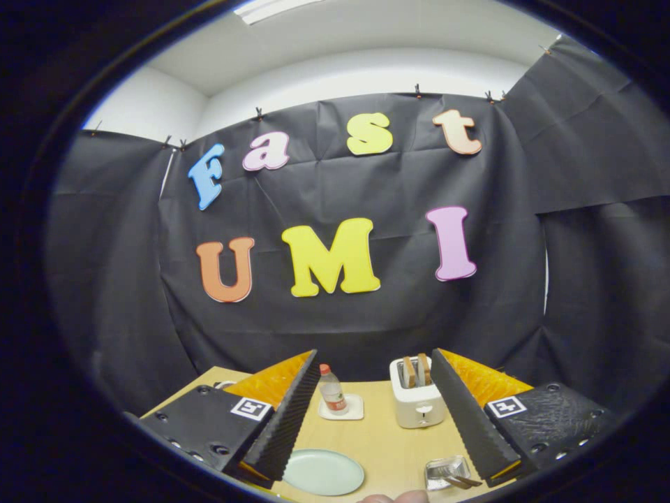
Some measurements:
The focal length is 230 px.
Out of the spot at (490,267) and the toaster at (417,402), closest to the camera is the toaster at (417,402).
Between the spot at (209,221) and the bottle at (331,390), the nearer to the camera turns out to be the bottle at (331,390).
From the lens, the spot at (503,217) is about 27.1 inches away.
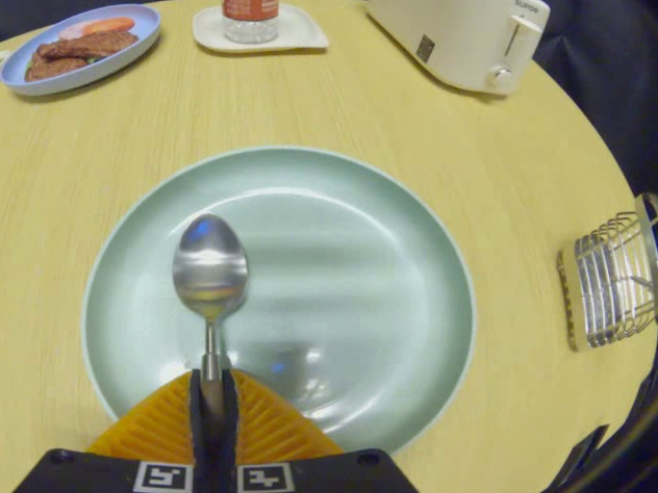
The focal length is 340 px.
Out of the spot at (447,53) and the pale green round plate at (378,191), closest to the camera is the pale green round plate at (378,191).
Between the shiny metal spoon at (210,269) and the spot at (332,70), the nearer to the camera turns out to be the shiny metal spoon at (210,269).
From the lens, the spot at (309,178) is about 7.8 inches away.
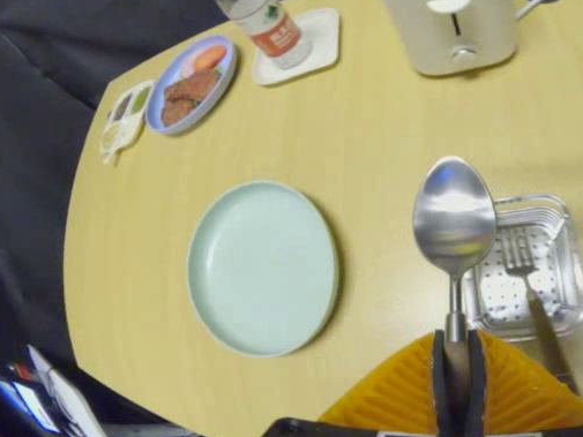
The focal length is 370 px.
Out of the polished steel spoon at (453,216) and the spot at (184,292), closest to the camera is the polished steel spoon at (453,216).
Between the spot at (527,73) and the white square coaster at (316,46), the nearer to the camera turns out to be the spot at (527,73).
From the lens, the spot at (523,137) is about 11.4 inches away.
